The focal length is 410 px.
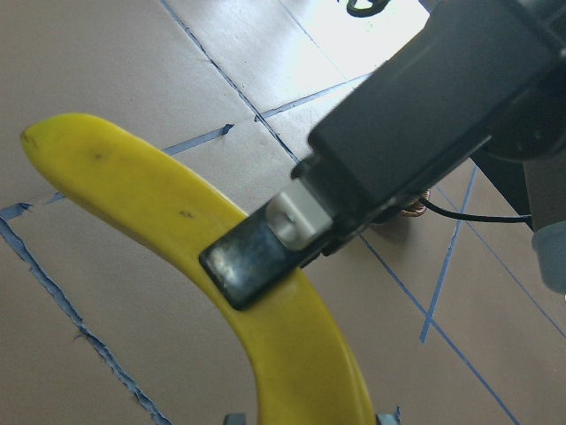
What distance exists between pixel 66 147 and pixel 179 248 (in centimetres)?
5.7

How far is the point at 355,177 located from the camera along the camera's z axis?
0.389ft

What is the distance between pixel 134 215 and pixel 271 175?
430 mm

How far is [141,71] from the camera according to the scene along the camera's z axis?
0.51 meters

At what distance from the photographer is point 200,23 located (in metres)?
0.66

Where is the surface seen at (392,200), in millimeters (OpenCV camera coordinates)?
(32, -4, 120)

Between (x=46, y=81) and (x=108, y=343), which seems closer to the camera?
(x=108, y=343)

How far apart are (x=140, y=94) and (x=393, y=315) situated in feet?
1.42

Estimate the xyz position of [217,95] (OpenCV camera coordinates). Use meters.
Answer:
(-0.093, -0.170, 0.584)

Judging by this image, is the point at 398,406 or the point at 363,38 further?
the point at 363,38

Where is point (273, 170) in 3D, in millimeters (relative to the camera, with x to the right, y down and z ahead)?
(-13, -62, 571)

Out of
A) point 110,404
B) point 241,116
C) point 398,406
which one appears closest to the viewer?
point 110,404

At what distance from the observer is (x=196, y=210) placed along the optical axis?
0.14 m

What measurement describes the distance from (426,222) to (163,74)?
1.792 feet

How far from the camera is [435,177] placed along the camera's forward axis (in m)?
0.12

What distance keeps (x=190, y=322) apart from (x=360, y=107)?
298 millimetres

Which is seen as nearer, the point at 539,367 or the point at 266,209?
the point at 266,209

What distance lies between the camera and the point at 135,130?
0.45 meters

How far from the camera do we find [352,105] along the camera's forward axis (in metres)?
0.12

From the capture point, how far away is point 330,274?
0.53 metres

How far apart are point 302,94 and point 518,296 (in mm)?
637

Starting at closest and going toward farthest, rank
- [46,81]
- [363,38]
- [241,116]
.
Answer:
[46,81], [241,116], [363,38]

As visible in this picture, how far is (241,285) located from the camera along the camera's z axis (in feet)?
0.43
